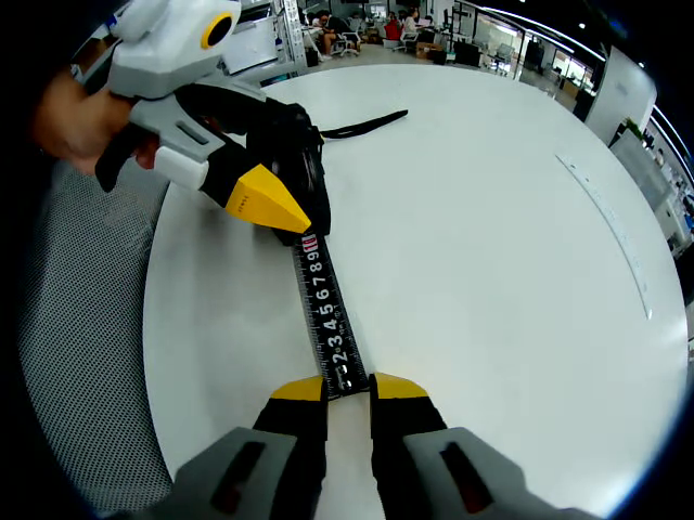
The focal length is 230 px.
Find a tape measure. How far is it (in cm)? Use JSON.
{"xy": [338, 358], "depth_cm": 11.7}
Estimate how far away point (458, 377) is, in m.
0.119
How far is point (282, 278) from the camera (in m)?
0.159
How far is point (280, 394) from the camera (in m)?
0.082
